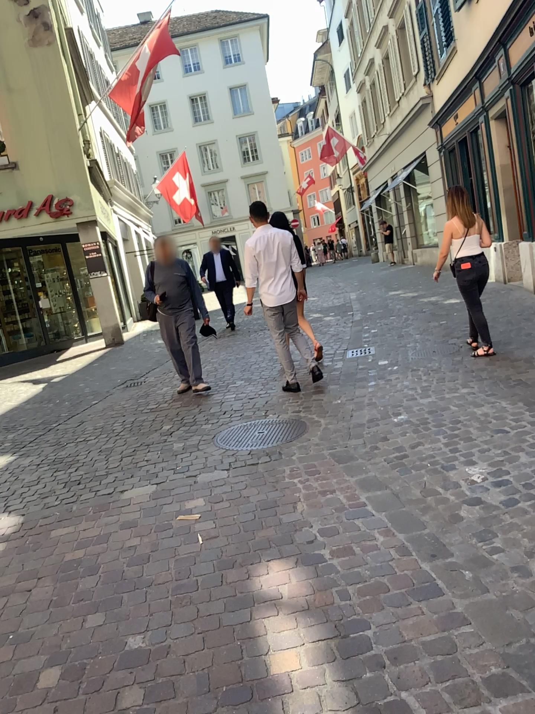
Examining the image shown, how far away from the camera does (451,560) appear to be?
7.93 feet

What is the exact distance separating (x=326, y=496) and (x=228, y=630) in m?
1.16

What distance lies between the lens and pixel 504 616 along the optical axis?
2037 mm

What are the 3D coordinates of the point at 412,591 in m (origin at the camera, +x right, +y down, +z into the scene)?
(0.54, 0.89, 2.25)

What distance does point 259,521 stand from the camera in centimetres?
301

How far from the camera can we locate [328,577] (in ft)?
7.94

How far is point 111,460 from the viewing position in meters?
4.38

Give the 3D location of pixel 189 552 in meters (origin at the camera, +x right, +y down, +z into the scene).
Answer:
(-0.37, 0.93, 2.81)

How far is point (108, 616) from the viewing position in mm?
2387

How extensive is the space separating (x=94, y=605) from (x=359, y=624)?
1116 mm

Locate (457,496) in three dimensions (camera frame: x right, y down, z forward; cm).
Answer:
(93, 70, 295)

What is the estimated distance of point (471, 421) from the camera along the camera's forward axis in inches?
154

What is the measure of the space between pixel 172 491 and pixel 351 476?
1070 millimetres

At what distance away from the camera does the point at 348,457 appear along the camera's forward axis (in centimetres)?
374

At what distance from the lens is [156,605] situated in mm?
2412

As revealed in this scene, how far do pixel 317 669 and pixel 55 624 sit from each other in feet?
3.69
